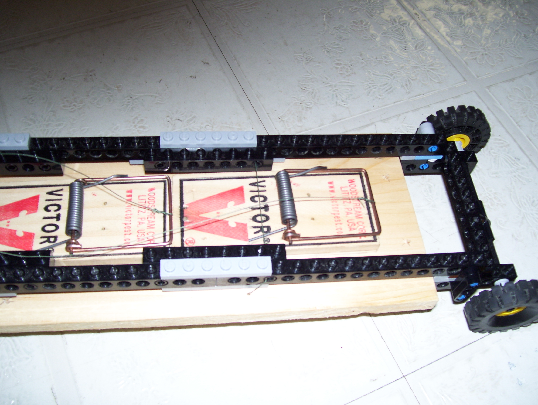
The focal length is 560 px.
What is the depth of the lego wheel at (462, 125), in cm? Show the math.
Endpoints: (428, 115), (483, 146)
Real size ≈ 3.7 cm
Size in the image = √((483 - 428)² + (146 - 115)²) = 63 px
Depth = focal length · real size / size in the image = 560 · 3.7 / 63 = 32.9 cm
